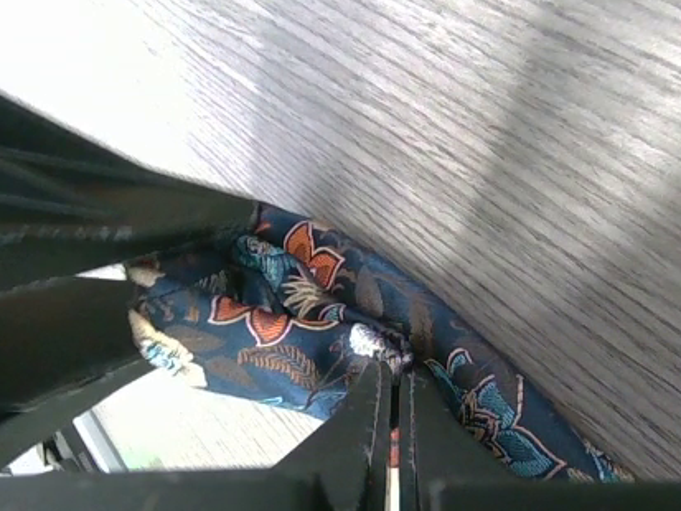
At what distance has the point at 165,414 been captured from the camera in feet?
1.00

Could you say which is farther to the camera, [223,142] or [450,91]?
[223,142]

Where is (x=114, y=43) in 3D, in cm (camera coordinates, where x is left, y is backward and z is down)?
(8.4, -26.0, -7.9)

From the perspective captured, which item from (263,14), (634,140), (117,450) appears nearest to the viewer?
(634,140)

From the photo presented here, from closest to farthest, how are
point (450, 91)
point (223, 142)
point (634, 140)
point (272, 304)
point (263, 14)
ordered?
1. point (634, 140)
2. point (450, 91)
3. point (272, 304)
4. point (263, 14)
5. point (223, 142)

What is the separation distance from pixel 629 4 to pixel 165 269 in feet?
0.37

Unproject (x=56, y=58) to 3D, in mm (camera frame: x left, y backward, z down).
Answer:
(128, -316, -89)

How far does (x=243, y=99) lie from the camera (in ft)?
0.64

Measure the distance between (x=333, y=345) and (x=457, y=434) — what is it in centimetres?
5.4

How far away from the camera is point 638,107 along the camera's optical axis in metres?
0.10

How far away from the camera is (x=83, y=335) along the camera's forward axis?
166 millimetres

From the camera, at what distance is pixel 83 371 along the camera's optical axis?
6.21 inches

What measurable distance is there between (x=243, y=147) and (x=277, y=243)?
45 millimetres

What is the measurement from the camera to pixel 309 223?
6.53 inches

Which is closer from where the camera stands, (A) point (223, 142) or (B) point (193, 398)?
(A) point (223, 142)

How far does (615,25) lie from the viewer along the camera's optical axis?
101mm

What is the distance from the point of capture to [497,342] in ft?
0.44

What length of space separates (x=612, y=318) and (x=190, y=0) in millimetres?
161

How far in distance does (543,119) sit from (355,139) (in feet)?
0.18

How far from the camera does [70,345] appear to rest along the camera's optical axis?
6.41 inches

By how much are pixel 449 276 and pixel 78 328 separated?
0.09 metres

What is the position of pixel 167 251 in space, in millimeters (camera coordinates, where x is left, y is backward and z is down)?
(41, -159, -1)

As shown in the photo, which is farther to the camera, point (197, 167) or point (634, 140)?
point (197, 167)
